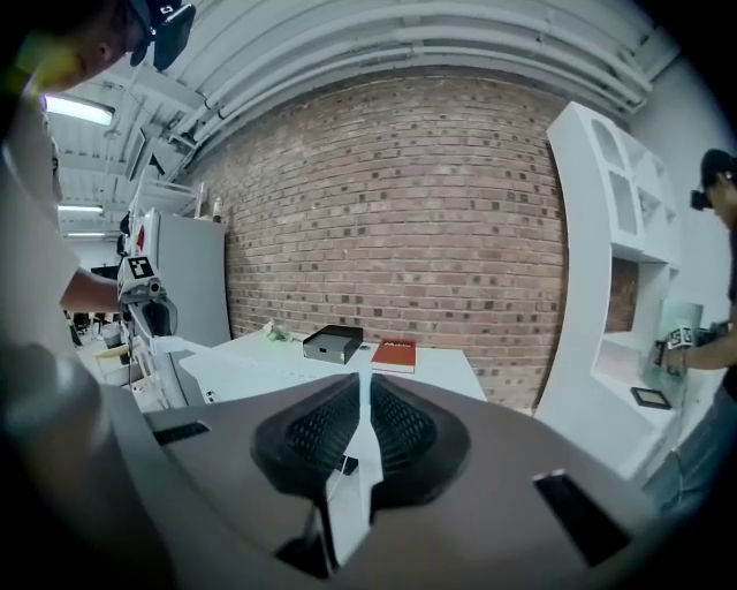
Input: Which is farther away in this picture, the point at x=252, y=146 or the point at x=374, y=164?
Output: The point at x=252, y=146
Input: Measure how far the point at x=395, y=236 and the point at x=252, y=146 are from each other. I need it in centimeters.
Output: Approx. 142.1 centimetres
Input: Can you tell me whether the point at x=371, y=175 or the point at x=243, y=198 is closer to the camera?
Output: The point at x=371, y=175
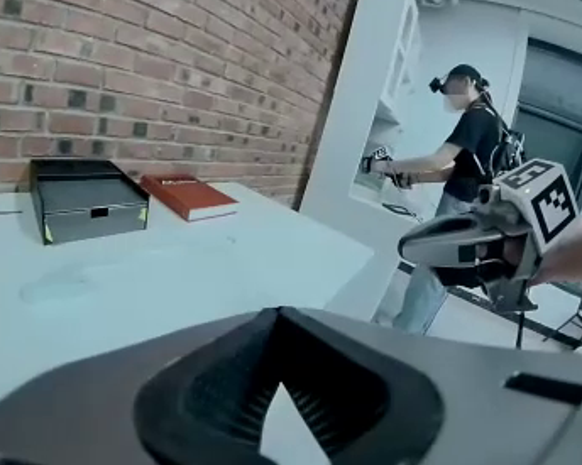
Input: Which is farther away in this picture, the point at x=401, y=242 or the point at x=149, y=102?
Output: The point at x=149, y=102
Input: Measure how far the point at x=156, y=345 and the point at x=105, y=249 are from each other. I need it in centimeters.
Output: Approx. 41.7 centimetres
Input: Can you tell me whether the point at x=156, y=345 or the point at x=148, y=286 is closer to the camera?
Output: The point at x=156, y=345
